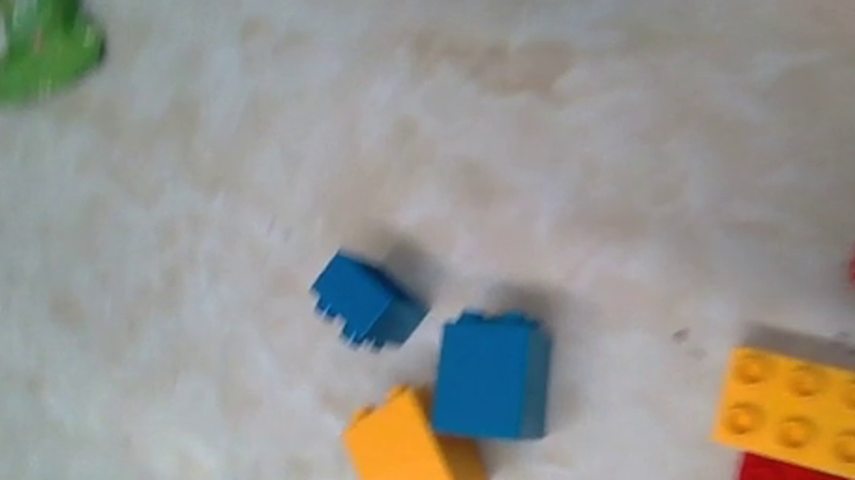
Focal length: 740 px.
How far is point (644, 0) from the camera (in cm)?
29.3
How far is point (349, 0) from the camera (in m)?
0.342
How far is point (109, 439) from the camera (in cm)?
33.6
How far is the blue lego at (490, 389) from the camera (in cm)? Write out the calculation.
Real span ≈ 4.1 cm
Opposite edges: (487, 437), (495, 315)
Span in pixels = √((495 - 487)² + (437 - 315)²) = 122 px
Depth = focal length · real span / span in pixels = 740 · 4.1 / 122 = 24.9 cm
